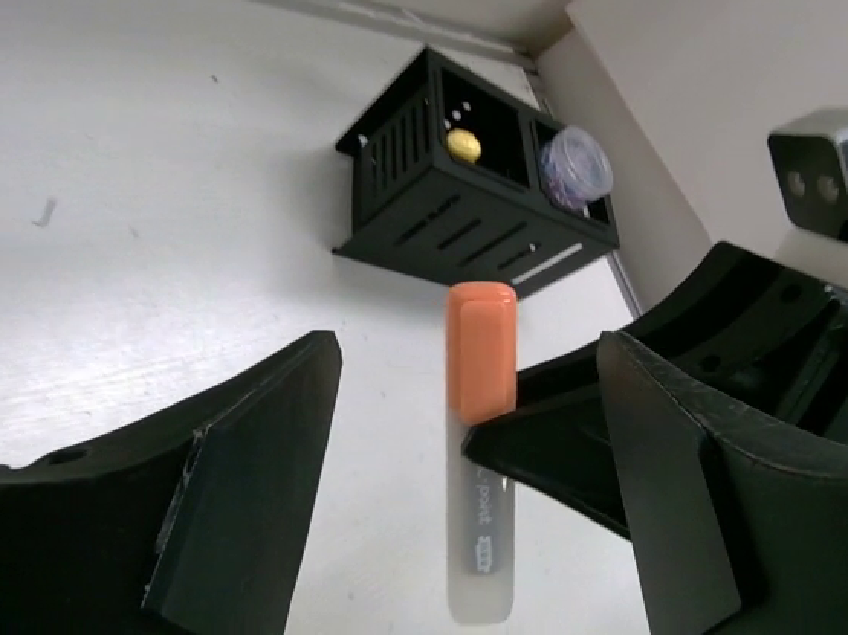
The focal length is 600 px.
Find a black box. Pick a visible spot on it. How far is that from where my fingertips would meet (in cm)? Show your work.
Where the fingertips would meet: pixel (466, 342), depth ≈ 14.9 cm
Black box: pixel (443, 219), depth ≈ 42.1 cm
Forward = object depth - fingertip depth = 42.1 - 14.9 = 27.2 cm
Right of the fingertips ≈ -2.7 cm
Down from the fingertips ≈ -5.7 cm
Distance = √(forward² + right² + down²) = √(27.2² + (-2.7)² + (-5.7)²) = 27.9 cm
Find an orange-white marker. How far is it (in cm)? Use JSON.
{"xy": [480, 318], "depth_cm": 19.1}
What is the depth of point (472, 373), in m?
0.19
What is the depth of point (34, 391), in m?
0.29
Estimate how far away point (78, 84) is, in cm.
37.1
